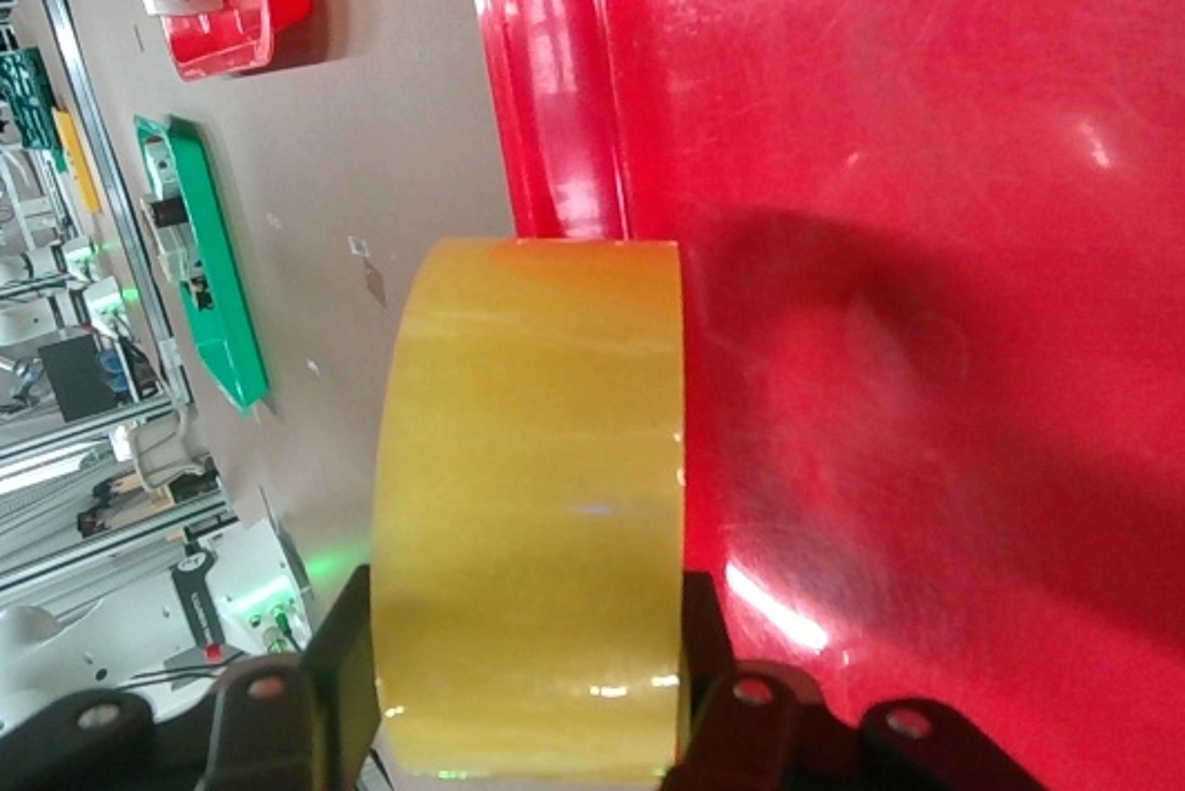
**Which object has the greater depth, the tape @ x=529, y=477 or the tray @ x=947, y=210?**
tray

